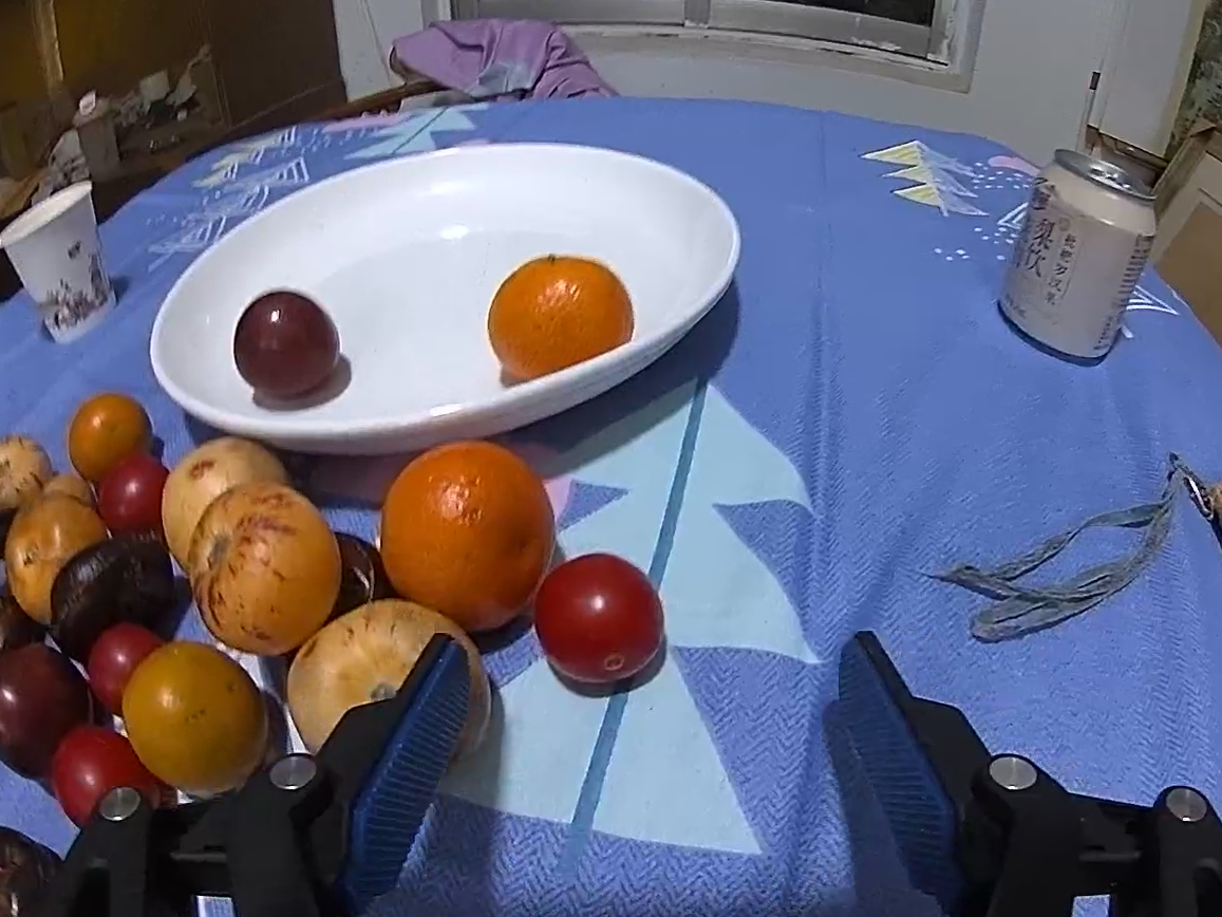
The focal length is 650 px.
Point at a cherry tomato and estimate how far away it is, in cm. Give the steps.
Position in the image: (597, 605)
Edge pixels: (578, 557), (619, 679)
Size in pixels = √((619 − 578)² + (679 − 557)²) = 129 px
Real size ≈ 3.0 cm
Depth = focal length × real size / size in pixels = 650 × 3.0 / 129 = 15.1 cm
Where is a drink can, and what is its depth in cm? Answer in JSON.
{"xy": [1084, 243], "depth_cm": 22.6}
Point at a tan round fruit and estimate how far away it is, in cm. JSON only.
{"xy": [262, 567], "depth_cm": 11.4}
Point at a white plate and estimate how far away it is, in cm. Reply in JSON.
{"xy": [402, 248], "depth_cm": 30.7}
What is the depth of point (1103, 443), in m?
0.220
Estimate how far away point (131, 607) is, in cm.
13.3
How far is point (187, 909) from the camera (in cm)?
5.5
